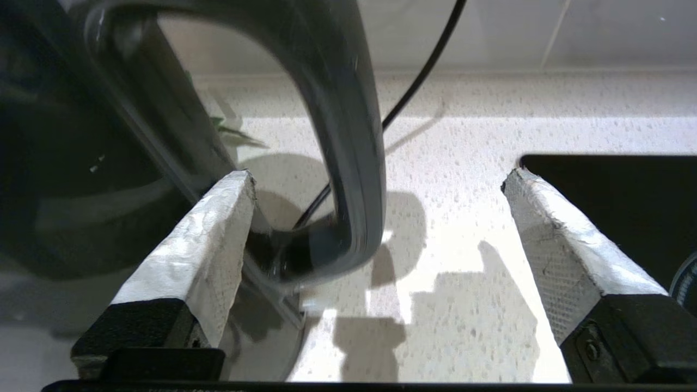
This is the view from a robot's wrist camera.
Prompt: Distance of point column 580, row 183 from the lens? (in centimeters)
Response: The camera is 28.2 centimeters from point column 580, row 183.

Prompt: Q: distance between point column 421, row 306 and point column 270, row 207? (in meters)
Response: Approximately 0.144 meters.

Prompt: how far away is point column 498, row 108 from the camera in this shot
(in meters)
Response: 0.327 meters, roughly.

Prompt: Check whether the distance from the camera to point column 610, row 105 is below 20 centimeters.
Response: No

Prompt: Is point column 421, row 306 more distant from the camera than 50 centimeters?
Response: No

